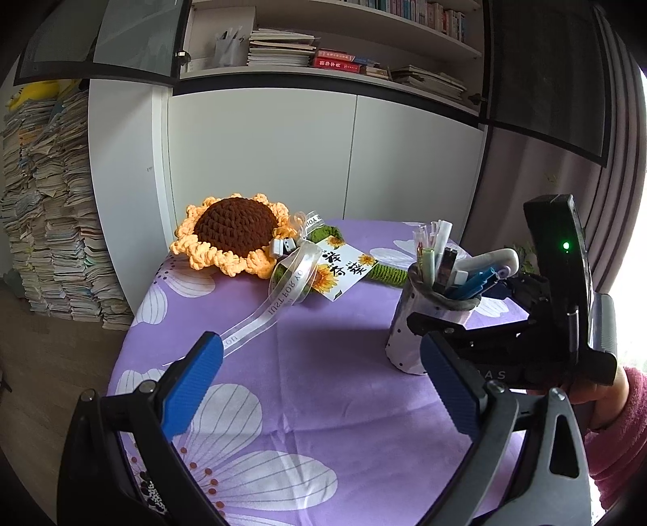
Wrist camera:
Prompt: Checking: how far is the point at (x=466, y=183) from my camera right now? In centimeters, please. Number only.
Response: 79.2

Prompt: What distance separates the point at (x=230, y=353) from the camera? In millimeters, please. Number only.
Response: 226

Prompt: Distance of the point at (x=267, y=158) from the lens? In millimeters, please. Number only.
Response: 610

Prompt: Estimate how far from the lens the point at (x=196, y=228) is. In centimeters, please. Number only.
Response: 33.7

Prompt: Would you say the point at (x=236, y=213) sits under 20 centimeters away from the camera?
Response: no

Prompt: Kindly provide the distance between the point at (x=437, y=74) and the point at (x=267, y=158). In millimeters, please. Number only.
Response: 716

